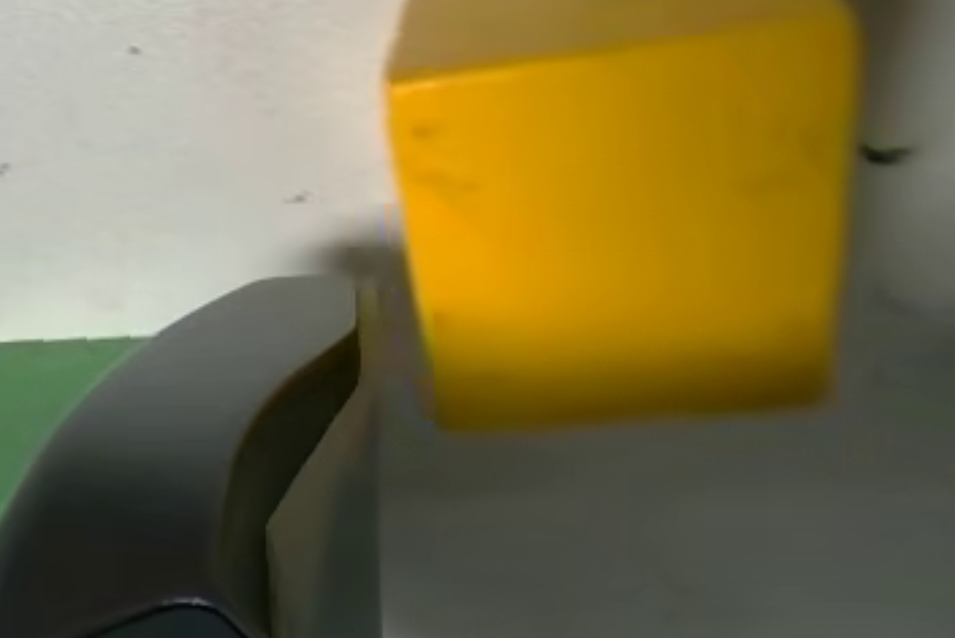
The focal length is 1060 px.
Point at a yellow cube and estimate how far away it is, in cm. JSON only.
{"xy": [617, 177], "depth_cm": 10.0}
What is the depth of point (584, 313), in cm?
10.9
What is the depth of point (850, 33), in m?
0.09
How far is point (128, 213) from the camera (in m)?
0.15
